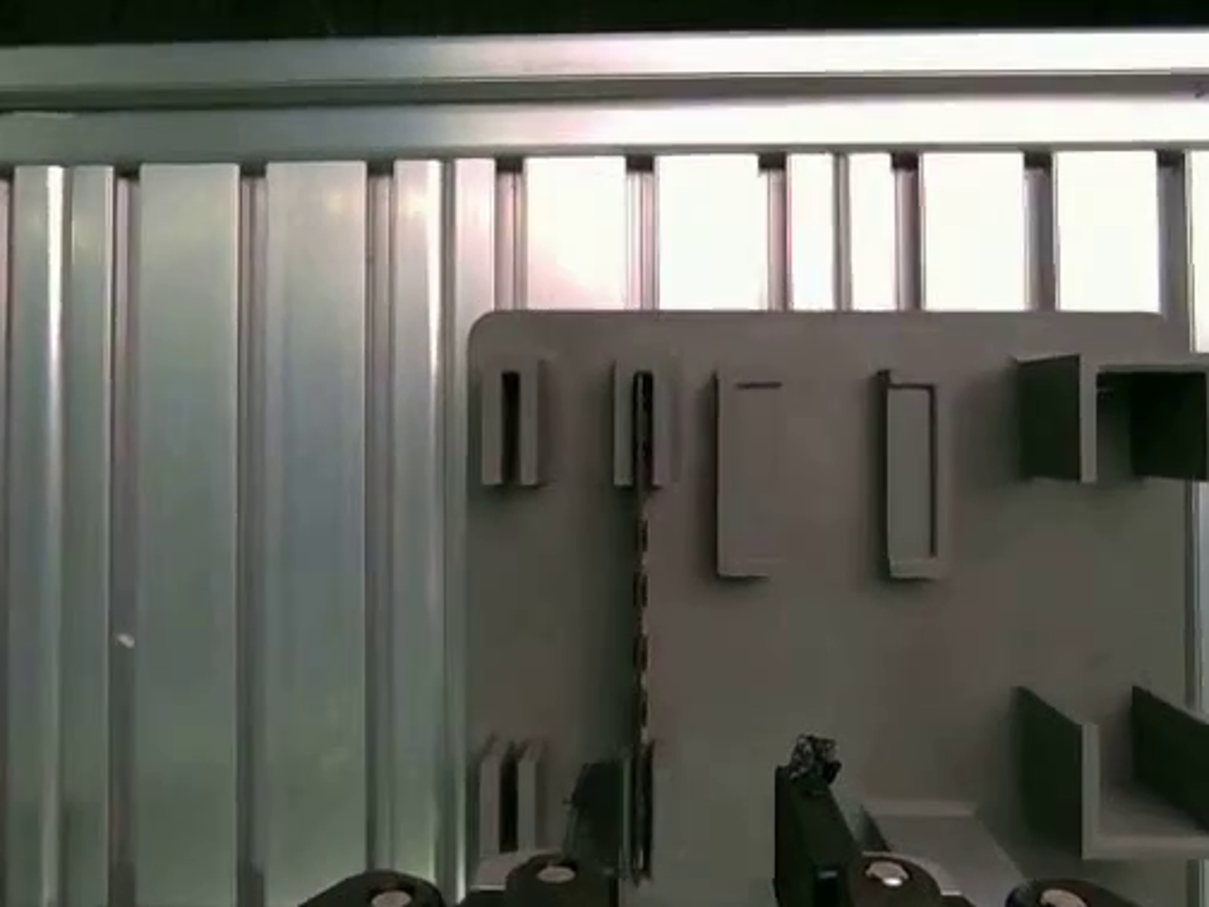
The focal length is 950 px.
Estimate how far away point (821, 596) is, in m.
0.28
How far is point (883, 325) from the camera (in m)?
0.28
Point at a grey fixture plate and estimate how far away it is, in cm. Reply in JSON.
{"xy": [869, 584], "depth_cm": 27.5}
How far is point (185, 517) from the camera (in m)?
0.29
